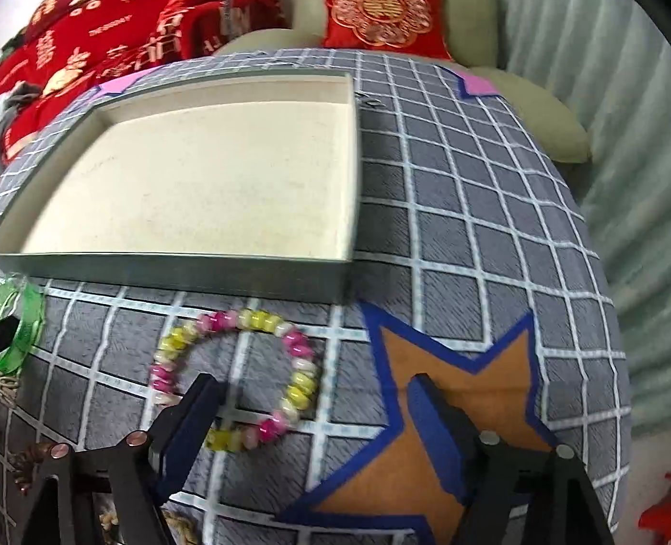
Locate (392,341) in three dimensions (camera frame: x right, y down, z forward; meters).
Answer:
(0.026, 0.031, 0.131)

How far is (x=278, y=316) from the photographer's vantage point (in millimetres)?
130

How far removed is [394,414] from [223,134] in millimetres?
229

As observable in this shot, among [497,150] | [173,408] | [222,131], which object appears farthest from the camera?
[497,150]

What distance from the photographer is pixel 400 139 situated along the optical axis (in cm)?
22.1

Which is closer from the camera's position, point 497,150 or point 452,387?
point 452,387

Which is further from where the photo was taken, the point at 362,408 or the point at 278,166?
the point at 278,166

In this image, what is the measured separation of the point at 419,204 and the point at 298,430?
5.78 inches

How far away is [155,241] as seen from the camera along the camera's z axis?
14.9 cm

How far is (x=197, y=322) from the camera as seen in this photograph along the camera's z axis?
12.4cm

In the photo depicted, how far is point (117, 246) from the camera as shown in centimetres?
14.6

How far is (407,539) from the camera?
0.083 m

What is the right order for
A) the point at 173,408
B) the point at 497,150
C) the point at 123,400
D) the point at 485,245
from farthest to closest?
the point at 497,150
the point at 485,245
the point at 123,400
the point at 173,408

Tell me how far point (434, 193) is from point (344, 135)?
0.082 m

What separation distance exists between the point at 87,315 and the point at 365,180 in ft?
0.625

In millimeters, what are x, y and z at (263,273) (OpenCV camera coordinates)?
(-29, 0, 116)

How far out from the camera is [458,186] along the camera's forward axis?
0.197 meters

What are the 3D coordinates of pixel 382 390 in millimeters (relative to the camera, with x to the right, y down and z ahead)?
(21, 50, 118)

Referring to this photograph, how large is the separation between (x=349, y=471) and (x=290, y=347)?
0.059 meters

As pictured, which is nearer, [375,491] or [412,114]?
[375,491]

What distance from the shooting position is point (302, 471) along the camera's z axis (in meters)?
0.098

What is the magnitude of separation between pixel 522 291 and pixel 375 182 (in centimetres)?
11.5

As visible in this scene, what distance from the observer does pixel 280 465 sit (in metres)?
0.098
